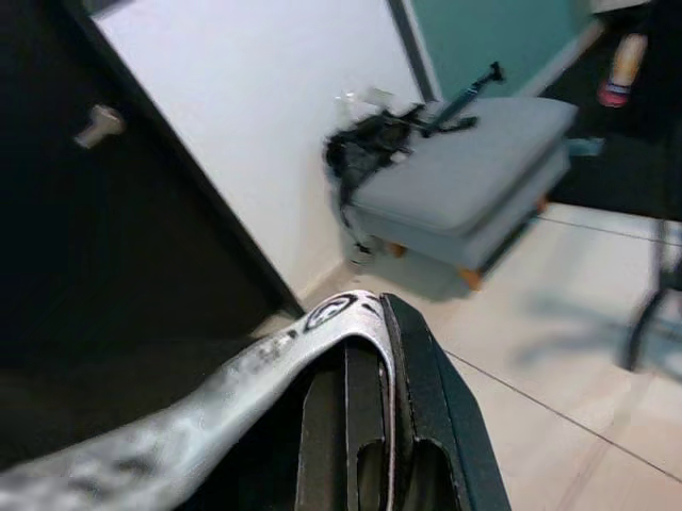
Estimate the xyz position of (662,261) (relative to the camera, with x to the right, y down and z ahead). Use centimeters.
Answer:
(58.6, 2.8, 78.0)

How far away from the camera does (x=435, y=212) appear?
3.189ft

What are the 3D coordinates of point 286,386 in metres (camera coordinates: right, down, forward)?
(-0.011, 0.028, 0.086)

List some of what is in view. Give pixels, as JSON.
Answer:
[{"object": "white band", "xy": [319, 325]}]

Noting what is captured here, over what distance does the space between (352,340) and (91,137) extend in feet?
3.859

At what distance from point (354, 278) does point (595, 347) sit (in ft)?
2.415

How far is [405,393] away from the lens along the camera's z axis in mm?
72

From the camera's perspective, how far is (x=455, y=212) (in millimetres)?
944

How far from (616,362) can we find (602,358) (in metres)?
0.026

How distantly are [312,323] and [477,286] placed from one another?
115.5cm

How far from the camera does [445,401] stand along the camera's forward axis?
7.1 cm

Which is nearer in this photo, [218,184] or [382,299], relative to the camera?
[382,299]

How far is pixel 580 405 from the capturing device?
0.878 meters

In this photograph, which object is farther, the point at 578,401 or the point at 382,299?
the point at 578,401

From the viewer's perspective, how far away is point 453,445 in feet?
0.210

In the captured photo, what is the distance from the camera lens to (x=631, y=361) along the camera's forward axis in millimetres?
875

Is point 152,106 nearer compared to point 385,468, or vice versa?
point 385,468

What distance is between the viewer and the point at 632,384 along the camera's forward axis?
2.838 feet
